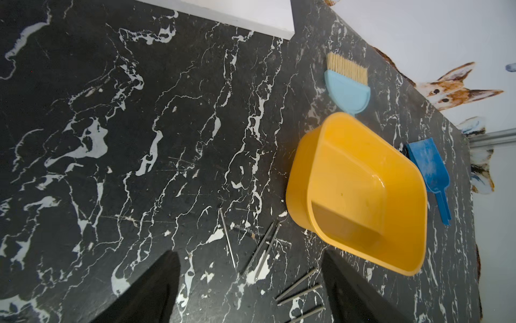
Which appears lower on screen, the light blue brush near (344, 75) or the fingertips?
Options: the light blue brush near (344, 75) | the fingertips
the fingertips
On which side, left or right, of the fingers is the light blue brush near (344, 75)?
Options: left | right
right
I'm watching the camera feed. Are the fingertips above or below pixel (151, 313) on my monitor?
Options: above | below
above
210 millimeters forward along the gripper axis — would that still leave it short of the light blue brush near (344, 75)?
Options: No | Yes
Yes
